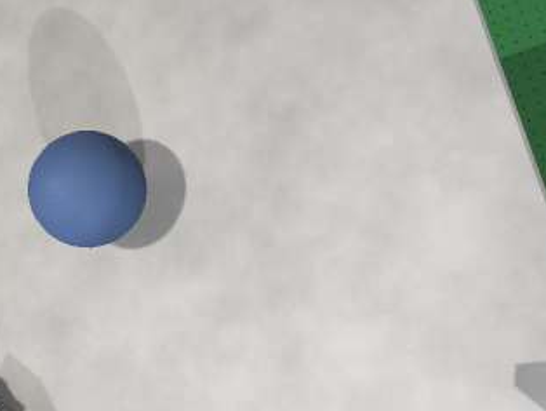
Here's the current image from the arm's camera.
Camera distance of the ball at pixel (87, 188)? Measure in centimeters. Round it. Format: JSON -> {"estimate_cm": 33}
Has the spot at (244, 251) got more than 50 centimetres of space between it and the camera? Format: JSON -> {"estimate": false}
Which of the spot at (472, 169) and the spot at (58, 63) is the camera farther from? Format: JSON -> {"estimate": "spot at (58, 63)"}
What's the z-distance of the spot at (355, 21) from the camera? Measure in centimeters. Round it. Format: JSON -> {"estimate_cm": 35}
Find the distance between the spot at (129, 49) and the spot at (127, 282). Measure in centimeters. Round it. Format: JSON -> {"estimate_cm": 15}
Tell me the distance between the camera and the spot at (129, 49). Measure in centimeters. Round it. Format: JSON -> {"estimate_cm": 41}
